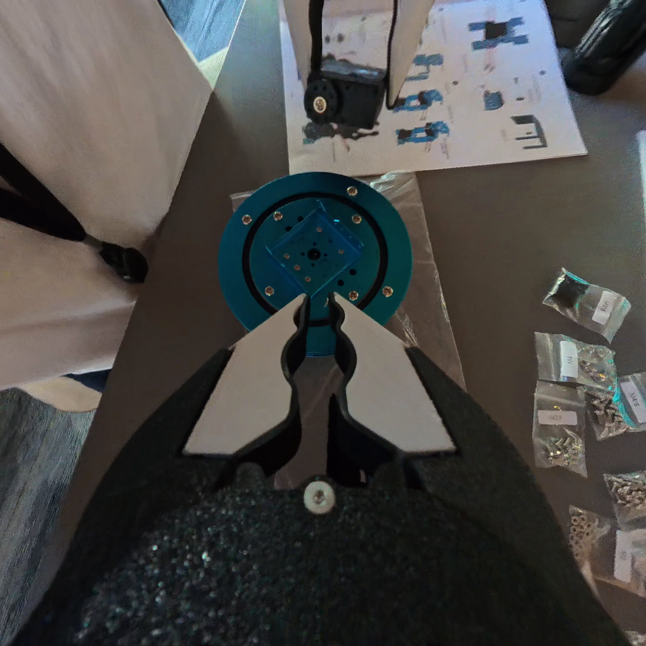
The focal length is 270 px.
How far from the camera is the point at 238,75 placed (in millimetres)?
298

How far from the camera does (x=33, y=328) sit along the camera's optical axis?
0.190m

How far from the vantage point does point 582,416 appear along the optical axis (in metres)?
0.212

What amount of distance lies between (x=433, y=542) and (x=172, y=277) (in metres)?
0.270

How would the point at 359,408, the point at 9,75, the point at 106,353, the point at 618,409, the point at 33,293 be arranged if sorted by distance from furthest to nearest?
1. the point at 106,353
2. the point at 618,409
3. the point at 33,293
4. the point at 9,75
5. the point at 359,408

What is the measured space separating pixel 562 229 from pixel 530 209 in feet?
0.107

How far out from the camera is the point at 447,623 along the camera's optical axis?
3.8 cm

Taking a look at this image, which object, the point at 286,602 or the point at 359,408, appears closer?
the point at 286,602

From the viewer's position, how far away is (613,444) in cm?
20.7

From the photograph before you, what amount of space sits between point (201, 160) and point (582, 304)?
0.375m

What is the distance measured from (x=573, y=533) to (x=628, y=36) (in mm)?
408

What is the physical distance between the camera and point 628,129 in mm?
266

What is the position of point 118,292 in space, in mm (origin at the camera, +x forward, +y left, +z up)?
(240, 180, 27)

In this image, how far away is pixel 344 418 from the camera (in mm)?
71

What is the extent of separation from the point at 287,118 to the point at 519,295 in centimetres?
28.4

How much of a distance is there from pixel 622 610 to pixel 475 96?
1.444 ft

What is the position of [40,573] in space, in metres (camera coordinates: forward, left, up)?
(0.202, 0.210, -0.186)

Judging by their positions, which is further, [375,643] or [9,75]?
[9,75]

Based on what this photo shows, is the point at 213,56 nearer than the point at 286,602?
No

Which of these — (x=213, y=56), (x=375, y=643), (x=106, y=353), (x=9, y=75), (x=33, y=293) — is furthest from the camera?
(x=213, y=56)

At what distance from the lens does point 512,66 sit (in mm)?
285

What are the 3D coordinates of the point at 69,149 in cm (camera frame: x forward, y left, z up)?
(18.2, 16.9, 11.6)

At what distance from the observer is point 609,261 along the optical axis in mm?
238
